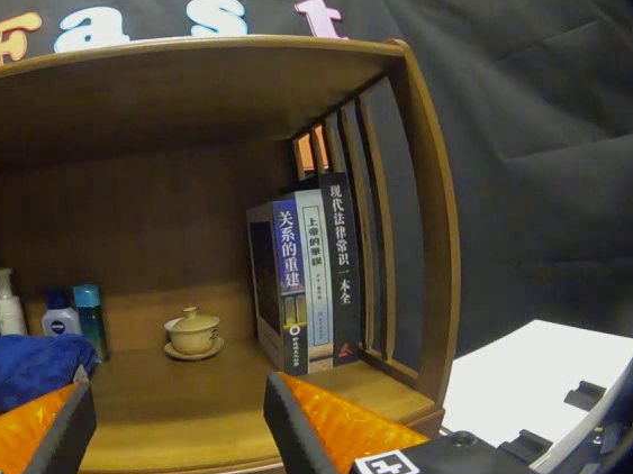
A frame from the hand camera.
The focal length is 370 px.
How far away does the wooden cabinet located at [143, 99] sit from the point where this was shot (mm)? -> 343
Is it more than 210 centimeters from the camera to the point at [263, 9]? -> no
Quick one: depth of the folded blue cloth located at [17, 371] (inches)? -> 11.6
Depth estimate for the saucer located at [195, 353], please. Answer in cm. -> 50.1
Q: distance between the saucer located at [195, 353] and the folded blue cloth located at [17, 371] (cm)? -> 26.0
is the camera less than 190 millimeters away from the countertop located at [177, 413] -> no
